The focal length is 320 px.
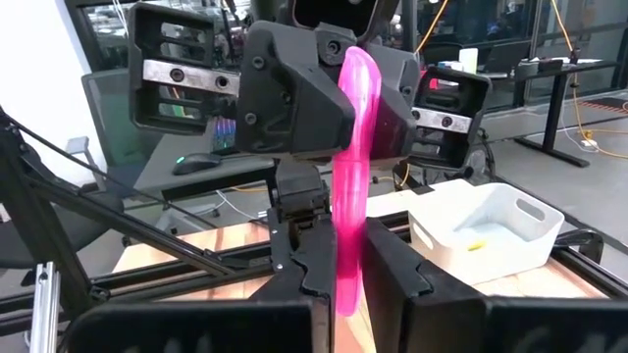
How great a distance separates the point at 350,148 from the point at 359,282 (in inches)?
1.58

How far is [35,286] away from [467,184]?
800 mm

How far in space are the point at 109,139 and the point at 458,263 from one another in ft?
8.11

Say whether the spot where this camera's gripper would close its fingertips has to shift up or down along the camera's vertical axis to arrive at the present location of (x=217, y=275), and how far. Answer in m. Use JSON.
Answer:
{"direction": "down", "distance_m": 0.142}

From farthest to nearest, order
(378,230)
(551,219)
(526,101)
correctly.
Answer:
(526,101)
(551,219)
(378,230)

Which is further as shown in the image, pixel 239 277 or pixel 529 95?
pixel 529 95

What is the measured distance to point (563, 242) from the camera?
1.594 feet

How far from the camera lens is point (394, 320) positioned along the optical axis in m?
0.07

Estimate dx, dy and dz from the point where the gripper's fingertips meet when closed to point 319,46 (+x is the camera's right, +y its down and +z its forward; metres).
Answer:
(-0.011, -0.083, 0.048)

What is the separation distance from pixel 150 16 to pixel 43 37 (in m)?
3.34

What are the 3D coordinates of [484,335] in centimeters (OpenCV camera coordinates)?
(1.9, 1.8, 3.6)

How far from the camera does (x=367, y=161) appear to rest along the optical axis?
9.3cm

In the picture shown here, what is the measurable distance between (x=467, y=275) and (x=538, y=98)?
4672 millimetres

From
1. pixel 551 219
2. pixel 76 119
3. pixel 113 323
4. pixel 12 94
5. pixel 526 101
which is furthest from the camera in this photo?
pixel 526 101

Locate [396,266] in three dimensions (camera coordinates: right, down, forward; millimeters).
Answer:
(17, 20, 70)

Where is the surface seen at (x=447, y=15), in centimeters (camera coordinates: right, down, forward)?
(142.5, -182.0, 355.0)

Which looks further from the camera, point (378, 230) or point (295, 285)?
point (378, 230)

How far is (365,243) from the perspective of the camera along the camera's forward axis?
87 mm

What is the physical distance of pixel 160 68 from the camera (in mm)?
145

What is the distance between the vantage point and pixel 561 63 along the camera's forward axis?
7.672 feet

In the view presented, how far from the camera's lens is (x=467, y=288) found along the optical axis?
0.202ft

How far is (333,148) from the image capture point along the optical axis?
92 millimetres

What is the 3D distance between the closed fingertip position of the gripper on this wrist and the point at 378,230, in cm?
1.7

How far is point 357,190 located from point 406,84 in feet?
0.27

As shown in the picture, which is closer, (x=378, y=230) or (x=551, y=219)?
(x=378, y=230)

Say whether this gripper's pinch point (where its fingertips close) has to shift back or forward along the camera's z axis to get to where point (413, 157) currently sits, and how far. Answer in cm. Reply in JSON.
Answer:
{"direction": "forward", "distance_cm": 7.5}

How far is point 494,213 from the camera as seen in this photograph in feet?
1.90
